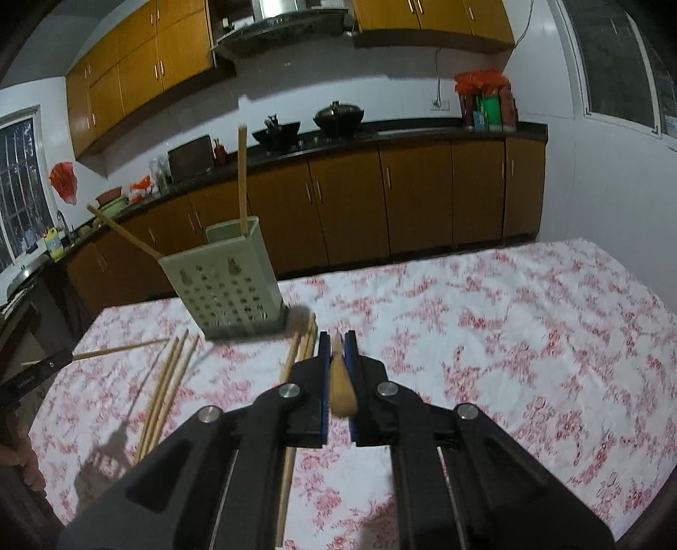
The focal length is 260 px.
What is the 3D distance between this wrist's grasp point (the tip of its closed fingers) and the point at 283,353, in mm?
193

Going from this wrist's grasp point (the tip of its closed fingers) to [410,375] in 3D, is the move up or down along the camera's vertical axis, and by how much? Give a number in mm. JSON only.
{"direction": "down", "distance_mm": 65}

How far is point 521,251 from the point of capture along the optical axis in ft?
1.29

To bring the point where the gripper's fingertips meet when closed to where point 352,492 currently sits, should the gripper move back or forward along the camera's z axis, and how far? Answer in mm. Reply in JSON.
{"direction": "forward", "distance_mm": 23}

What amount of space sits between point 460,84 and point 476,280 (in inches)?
71.83

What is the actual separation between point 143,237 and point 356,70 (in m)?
1.89

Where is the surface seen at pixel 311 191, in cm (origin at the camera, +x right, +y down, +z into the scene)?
(-13.3, -45.4, 133.7)

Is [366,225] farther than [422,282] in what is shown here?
Yes

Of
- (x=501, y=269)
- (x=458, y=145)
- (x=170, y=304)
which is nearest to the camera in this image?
(x=501, y=269)

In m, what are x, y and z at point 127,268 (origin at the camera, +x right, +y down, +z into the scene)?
(-1.567, -0.056, 1.480)

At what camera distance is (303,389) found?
7.8cm

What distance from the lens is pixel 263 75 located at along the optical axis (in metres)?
1.40

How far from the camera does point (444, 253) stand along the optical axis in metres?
1.56

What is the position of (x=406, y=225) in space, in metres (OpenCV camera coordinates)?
(0.403, -0.292, 1.446)

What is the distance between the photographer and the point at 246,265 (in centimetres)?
27.4

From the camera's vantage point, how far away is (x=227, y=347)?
32.2 centimetres

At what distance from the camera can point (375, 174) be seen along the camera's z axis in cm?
129.0

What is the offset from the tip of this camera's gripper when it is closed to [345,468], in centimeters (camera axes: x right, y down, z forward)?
(0.6, 12.4, 4.4)

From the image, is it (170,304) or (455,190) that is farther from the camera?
(455,190)

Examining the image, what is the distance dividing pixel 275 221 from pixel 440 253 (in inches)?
40.71

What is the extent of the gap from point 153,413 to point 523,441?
1.299 ft

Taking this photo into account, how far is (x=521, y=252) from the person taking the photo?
0.39 metres

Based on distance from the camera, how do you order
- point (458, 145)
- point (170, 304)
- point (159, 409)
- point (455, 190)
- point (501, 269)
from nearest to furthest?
1. point (159, 409)
2. point (501, 269)
3. point (170, 304)
4. point (458, 145)
5. point (455, 190)

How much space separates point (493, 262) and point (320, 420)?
422 mm

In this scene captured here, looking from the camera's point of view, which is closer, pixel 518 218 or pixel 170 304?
pixel 170 304

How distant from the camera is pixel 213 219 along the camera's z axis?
4.585 ft

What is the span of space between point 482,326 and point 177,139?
227.1 centimetres
